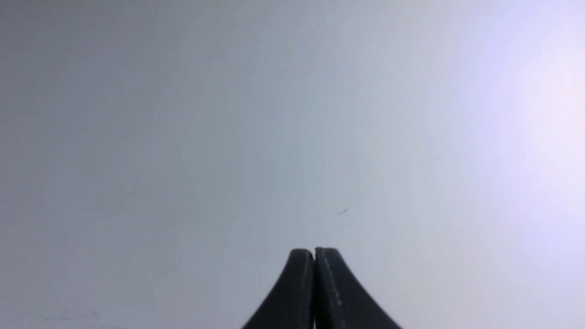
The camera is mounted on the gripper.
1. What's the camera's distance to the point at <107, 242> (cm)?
34.2 cm.
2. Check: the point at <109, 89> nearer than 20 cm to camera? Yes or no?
No.
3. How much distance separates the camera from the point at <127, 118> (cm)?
35.0 cm.
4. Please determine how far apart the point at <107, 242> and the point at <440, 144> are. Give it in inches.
11.7 in.
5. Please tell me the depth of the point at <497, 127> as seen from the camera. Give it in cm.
37.7 cm.
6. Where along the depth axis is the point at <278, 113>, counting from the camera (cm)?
36.1 cm.
